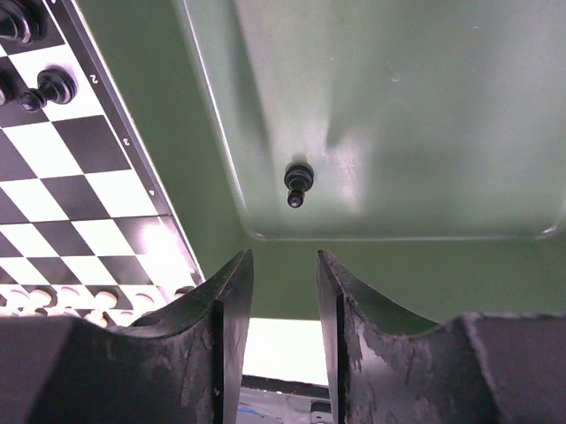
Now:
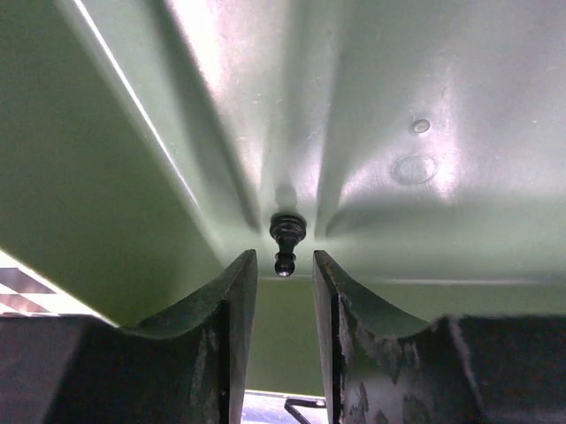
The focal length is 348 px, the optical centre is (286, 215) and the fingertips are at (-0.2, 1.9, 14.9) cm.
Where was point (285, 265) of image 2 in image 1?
[296, 198]
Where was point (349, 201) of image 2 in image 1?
[348, 154]
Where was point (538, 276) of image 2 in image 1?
[507, 231]
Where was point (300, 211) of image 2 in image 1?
[309, 162]
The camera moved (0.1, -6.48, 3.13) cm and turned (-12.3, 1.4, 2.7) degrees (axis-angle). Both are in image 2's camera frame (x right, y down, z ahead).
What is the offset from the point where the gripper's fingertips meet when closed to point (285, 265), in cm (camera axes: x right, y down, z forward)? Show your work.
Match in image 1: (296, 198)
Lens distortion: small
Corrected for the turn = (296, 198) rotated by (12.3, -1.4, -2.7) degrees = (285, 121)
Shift in y = 121 - 265 = -144 px
Pixels from centre = 121 - 215 = -94 px
Depth = (focal length · move down - pixels from centre · move ahead) / shift = (348 · (-6.48) - (-94) · 3.13) / (-144) = (-2255.04 - (-294.22)) / (-144) = -1960.82 / (-144) = 13.6 cm
Right of the camera = (x - centre x) · depth / focal length = (285 - 286) · 13.6 / 348 = 0.0 cm
Down from the camera = (y - centre y) · depth / focal length = (265 - 215) · 13.6 / 348 = 2.0 cm
Offset = (right, down, depth) - fingertips = (0.0, 2.0, 13.6) - (-0.2, 1.9, 14.9) = (0.2, 0.1, -1.3) cm
Would the fingertips close on that exact spot? yes
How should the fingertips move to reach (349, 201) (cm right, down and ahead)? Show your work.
Match in image 1: (348, 154)
Lens distortion: small
Corrected for the turn = (348, 154) rotated by (12.3, -1.4, -2.7) degrees = (338, 70)
Shift in y = 70 - 201 = -131 px
Pixels from centre = 70 - 215 = -145 px
Depth = (focal length · move down - pixels from centre · move ahead) / shift = (348 · (-6.48) - (-145) · 3.13) / (-131) = (-2255.04 - (-453.85)) / (-131) = -1801.19 / (-131) = 13.7 cm
Right of the camera = (x - centre x) · depth / focal length = (349 - 286) · 13.7 / 348 = 2.5 cm
Down from the camera = (y - centre y) · depth / focal length = (201 - 215) · 13.7 / 348 = -0.6 cm
Offset = (right, down, depth) - fingertips = (2.5, -0.6, 13.7) - (-0.2, 1.9, 14.9) = (2.7, -2.5, -1.2) cm
Would the fingertips close on that exact spot? no
